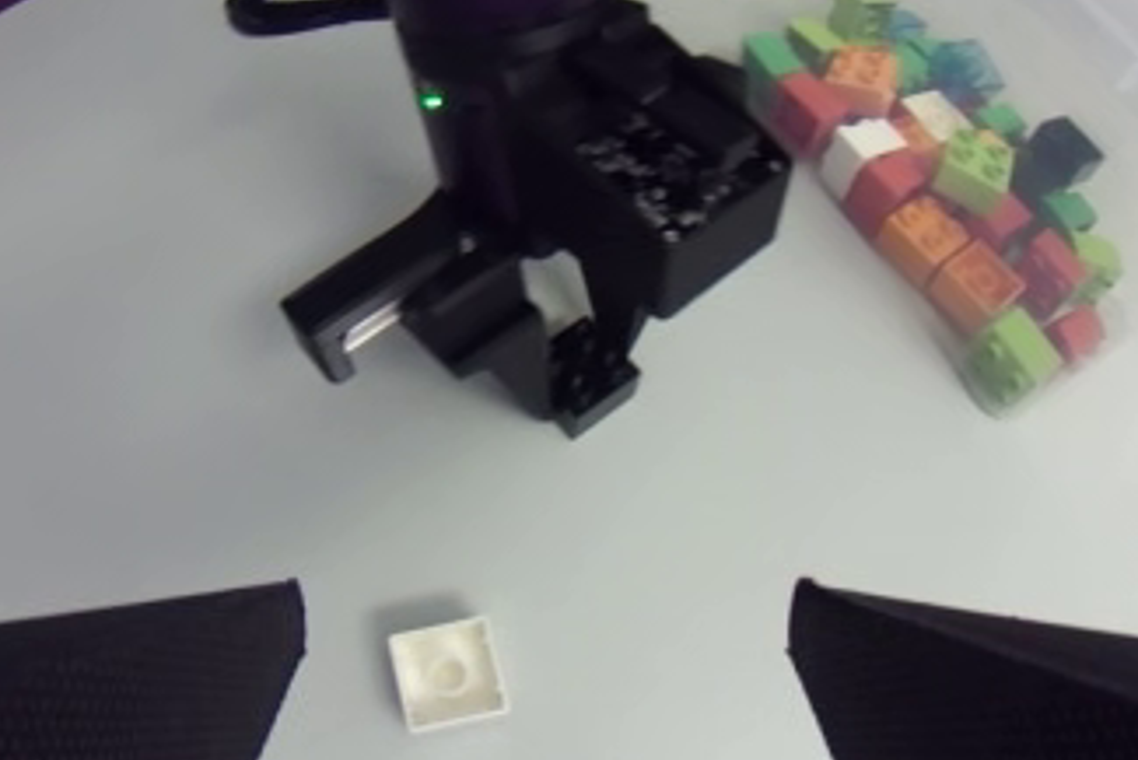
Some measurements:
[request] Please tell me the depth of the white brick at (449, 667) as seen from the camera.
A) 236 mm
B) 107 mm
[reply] A
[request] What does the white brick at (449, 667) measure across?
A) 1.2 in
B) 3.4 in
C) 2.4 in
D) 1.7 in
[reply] A
